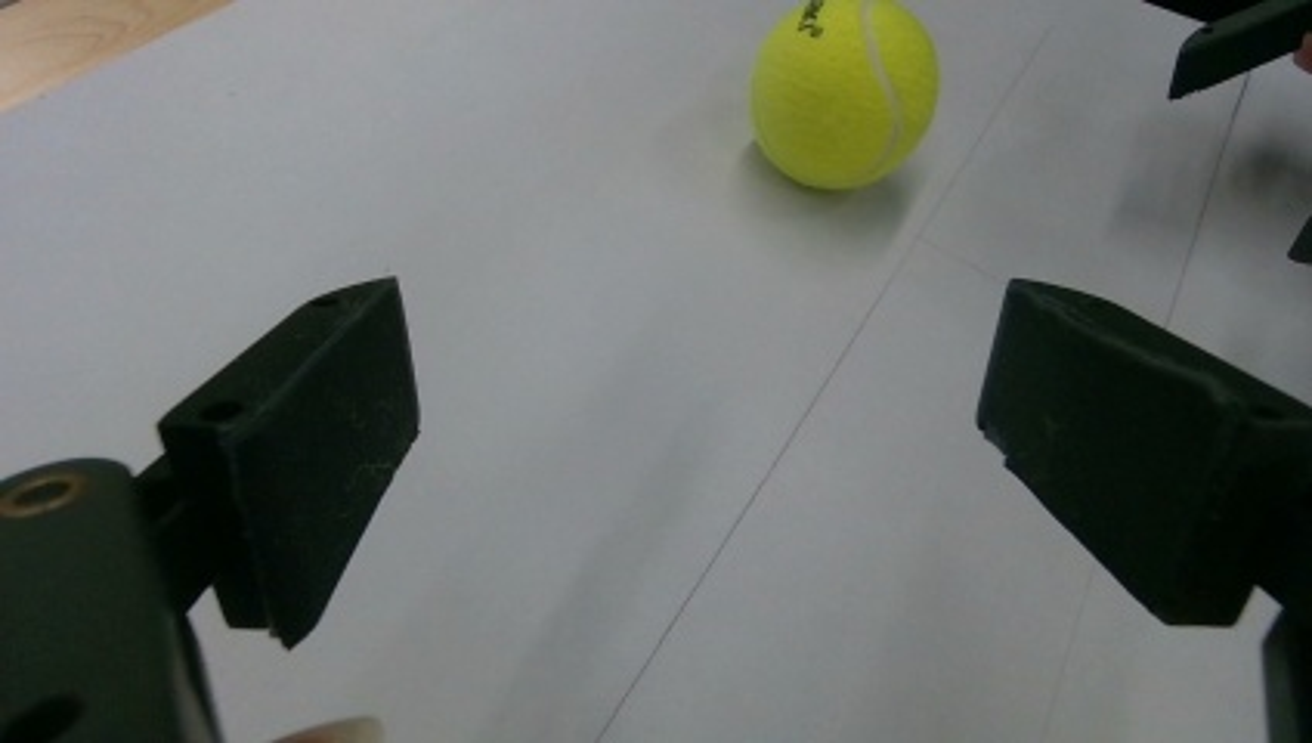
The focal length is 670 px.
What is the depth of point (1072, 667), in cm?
17.5
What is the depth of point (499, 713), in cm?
15.6
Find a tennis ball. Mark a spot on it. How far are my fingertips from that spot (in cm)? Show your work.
Where the fingertips would meet: at (716, 410), depth ≈ 11.2 cm
Tennis ball: at (846, 82), depth ≈ 21.4 cm
Forward = object depth - fingertip depth = 21.4 - 11.2 = 10.2 cm
Right of the fingertips ≈ 5.2 cm
Down from the fingertips ≈ -9.9 cm
Distance = √(forward² + right² + down²) = √(10.2² + 5.2² + (-9.9)²) = 15.1 cm
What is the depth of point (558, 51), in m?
0.296
